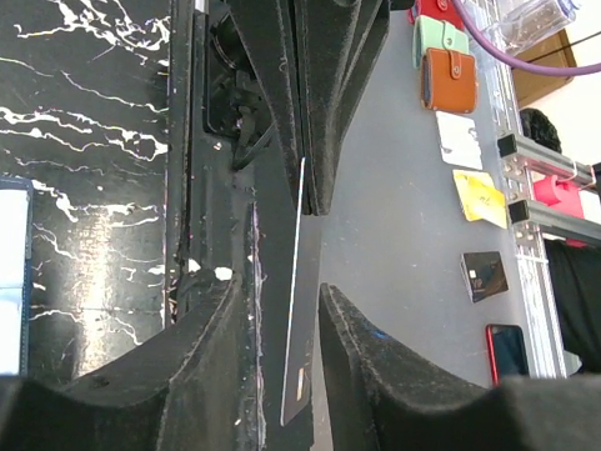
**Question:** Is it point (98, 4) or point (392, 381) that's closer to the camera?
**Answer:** point (392, 381)

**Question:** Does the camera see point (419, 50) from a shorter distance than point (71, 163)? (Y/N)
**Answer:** N.

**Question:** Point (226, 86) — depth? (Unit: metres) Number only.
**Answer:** 0.467

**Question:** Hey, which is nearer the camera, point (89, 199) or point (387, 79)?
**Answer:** point (89, 199)

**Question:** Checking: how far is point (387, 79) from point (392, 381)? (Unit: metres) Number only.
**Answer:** 0.611

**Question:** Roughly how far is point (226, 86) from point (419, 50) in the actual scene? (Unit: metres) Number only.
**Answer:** 0.331

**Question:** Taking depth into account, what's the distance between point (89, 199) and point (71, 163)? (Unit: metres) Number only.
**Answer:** 0.031

